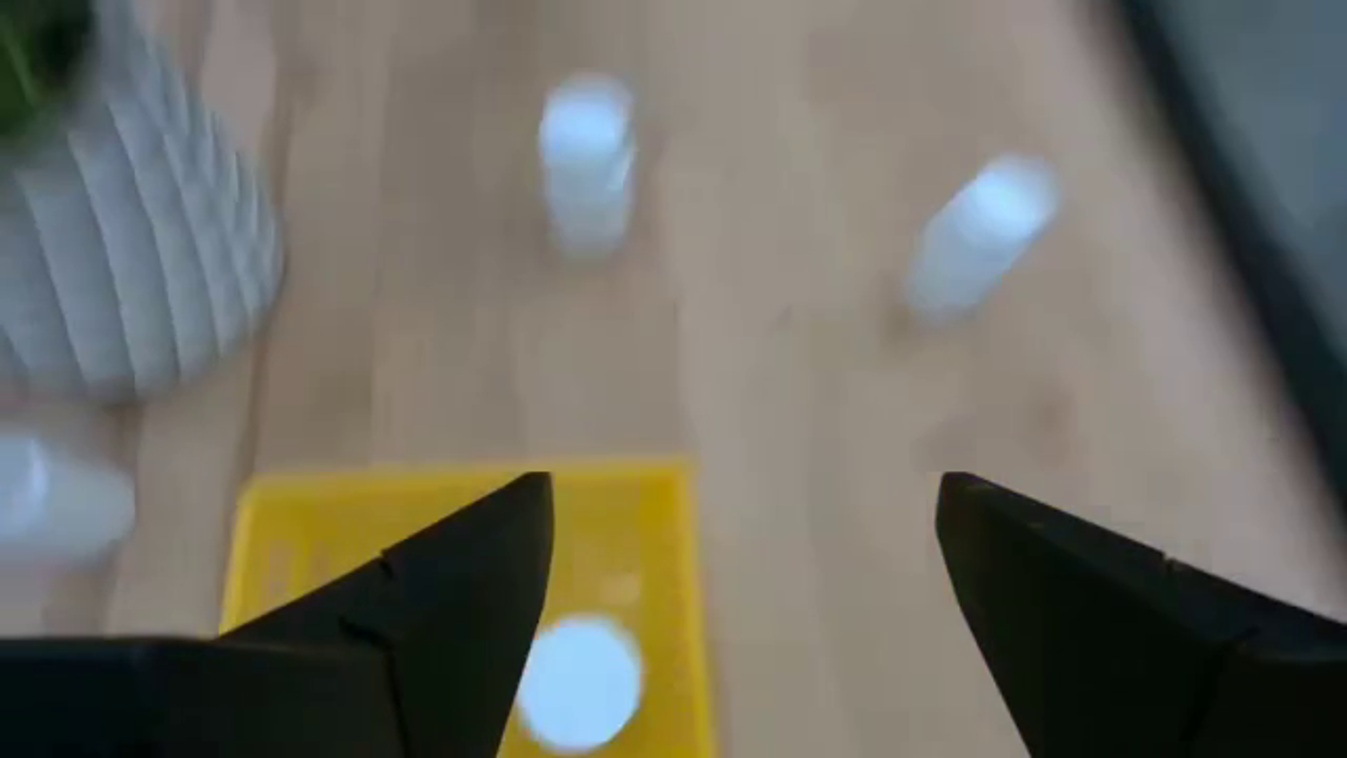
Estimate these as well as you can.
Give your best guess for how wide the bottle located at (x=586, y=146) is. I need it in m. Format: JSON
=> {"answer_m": 0.041}
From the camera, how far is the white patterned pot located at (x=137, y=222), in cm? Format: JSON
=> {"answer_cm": 22.4}
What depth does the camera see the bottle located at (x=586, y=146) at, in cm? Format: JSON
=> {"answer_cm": 28.6}
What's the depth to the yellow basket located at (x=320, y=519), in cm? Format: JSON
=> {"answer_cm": 27.2}
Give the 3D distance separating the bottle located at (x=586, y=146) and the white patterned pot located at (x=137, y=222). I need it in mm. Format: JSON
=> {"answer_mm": 160}
